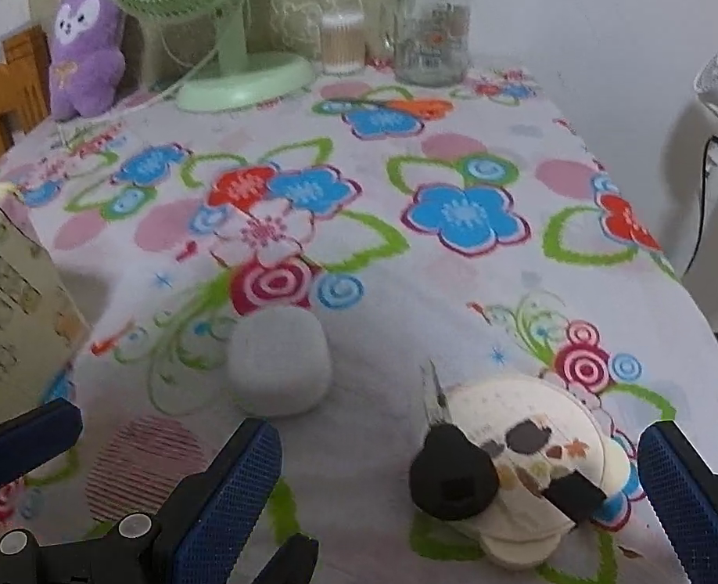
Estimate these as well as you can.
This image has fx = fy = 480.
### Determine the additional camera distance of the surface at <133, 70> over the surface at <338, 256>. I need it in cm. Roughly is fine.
Estimated 34 cm.

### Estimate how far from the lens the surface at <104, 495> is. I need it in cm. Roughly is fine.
17 cm, roughly.

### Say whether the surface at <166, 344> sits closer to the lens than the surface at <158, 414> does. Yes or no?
No

